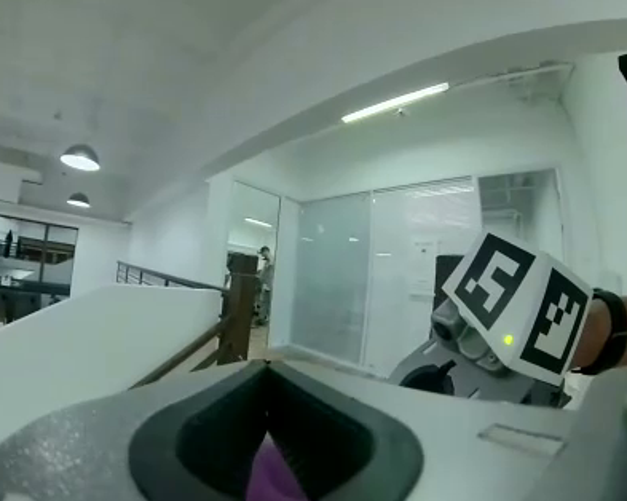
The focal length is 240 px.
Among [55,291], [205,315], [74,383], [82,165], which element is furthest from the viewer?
[55,291]

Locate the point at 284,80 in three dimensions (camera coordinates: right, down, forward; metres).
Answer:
(-0.158, -1.204, 1.487)

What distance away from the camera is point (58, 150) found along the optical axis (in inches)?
119.18

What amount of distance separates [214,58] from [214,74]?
7.67 inches

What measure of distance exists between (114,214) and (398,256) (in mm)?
6442

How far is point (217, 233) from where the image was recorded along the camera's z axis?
2644 millimetres

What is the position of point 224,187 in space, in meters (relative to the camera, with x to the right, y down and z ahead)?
(-1.061, -0.772, 2.711)

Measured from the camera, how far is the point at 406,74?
1.002 meters

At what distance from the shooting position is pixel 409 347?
2.628 metres

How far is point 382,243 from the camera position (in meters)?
2.995

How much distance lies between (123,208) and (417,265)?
6.319m

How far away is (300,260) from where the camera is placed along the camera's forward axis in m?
3.742

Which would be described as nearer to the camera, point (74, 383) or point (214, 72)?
point (74, 383)

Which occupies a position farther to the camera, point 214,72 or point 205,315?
point 214,72

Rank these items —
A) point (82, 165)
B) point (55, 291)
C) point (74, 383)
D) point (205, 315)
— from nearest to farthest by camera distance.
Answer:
1. point (74, 383)
2. point (205, 315)
3. point (82, 165)
4. point (55, 291)

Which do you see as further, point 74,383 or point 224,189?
point 224,189

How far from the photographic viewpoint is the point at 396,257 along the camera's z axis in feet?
9.376

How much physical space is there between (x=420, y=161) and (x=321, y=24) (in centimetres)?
192.3

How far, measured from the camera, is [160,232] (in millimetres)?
3512

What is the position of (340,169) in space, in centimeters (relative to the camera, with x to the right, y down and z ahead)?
(41.3, -115.7, 342.8)

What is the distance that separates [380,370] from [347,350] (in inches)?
19.83

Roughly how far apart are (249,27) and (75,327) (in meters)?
2.983

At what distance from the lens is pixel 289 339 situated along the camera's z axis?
363.4 centimetres
